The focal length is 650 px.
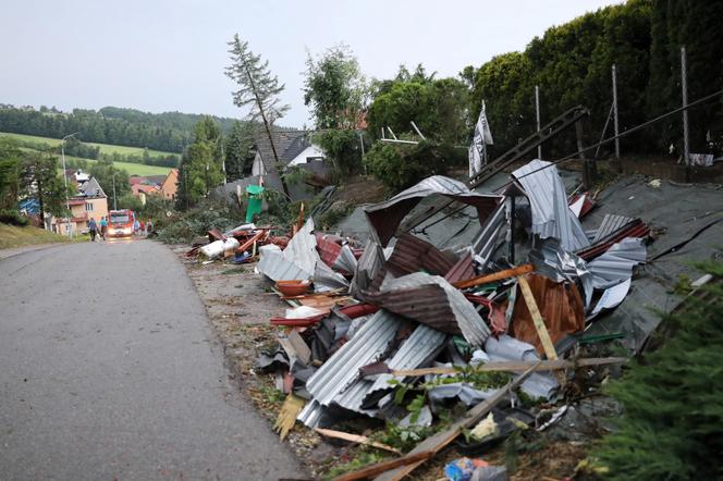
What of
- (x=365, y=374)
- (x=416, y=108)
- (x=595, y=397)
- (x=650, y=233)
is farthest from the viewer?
(x=416, y=108)

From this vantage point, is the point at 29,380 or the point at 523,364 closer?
the point at 523,364

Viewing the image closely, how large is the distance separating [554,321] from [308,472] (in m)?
2.80

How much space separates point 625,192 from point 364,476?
7.49 meters

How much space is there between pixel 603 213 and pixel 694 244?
302cm

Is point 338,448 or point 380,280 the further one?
point 380,280

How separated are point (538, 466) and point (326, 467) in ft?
5.34

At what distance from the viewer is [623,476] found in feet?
9.41

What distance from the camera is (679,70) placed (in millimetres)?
10219

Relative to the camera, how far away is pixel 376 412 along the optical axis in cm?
557

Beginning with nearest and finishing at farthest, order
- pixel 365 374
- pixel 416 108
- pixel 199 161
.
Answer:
pixel 365 374, pixel 416 108, pixel 199 161

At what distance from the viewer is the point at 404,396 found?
5617mm

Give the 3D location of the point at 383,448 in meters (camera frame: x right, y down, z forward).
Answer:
(0.17, 1.58, 4.90)

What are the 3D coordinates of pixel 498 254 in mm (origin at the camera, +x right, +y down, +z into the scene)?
(1910, 190, 9023)

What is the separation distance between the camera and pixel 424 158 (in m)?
18.2

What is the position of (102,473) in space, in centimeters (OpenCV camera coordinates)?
(-187, 169, 467)

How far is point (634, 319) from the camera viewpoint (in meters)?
5.96

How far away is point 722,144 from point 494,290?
4909mm

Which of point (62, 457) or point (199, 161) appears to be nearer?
point (62, 457)

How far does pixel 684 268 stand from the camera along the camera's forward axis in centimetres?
638

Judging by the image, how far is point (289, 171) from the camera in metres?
31.8

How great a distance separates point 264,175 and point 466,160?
1702 centimetres

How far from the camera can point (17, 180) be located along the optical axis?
41.1 m
